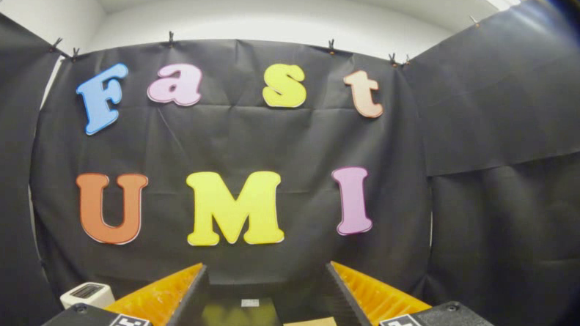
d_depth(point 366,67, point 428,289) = 28.3 cm
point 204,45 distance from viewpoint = 93.3 cm
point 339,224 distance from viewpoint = 86.5 cm
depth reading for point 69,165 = 63.8 cm
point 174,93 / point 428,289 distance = 155.6 cm
